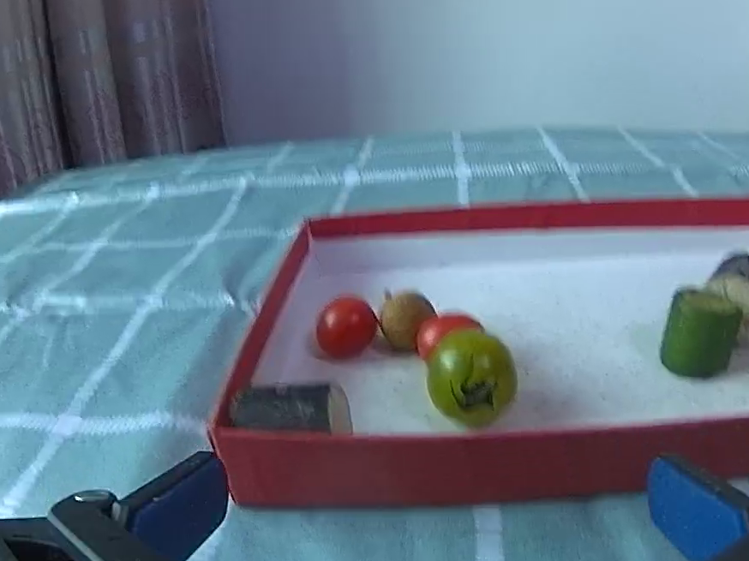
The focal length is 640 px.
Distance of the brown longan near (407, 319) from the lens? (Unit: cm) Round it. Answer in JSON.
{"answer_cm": 27}

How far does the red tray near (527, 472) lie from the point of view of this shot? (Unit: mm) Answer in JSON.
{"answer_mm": 190}

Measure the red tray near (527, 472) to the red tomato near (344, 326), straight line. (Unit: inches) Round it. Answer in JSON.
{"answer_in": 5}

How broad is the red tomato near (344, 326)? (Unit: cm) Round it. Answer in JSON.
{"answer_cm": 3}

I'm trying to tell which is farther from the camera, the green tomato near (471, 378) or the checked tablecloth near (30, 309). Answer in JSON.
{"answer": "checked tablecloth"}

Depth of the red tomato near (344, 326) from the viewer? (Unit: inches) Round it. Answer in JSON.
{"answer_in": 11}

